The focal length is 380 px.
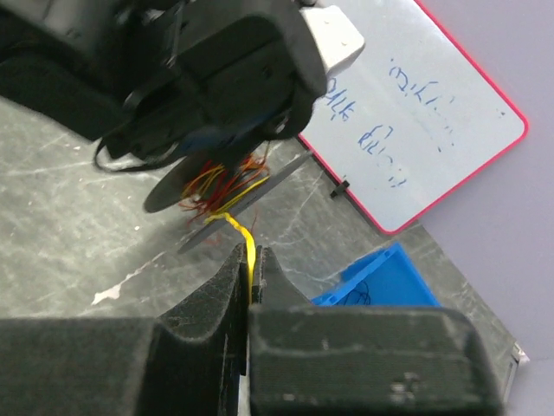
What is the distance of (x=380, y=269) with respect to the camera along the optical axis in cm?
62.2

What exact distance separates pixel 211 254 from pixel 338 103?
0.360 meters

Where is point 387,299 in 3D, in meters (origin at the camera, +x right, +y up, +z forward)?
(0.186, -0.154, 0.638)

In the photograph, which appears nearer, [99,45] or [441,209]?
[99,45]

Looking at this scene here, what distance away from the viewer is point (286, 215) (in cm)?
65.4

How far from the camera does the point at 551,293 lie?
72.7 cm

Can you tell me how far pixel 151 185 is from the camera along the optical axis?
0.555 metres

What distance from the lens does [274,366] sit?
0.031 meters

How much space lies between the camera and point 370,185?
2.300 feet

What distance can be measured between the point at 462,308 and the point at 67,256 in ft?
2.404

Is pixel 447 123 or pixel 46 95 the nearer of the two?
pixel 46 95

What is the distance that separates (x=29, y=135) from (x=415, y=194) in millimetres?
618

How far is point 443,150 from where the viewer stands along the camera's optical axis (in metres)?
0.658

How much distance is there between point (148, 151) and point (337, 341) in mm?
216

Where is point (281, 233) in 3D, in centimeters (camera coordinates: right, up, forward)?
(0.7, -4.3, 63.4)

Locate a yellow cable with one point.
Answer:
(242, 230)

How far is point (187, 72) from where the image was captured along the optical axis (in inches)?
7.33

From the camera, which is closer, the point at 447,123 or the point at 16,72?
the point at 16,72

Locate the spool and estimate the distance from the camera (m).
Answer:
(225, 186), 0.364 m
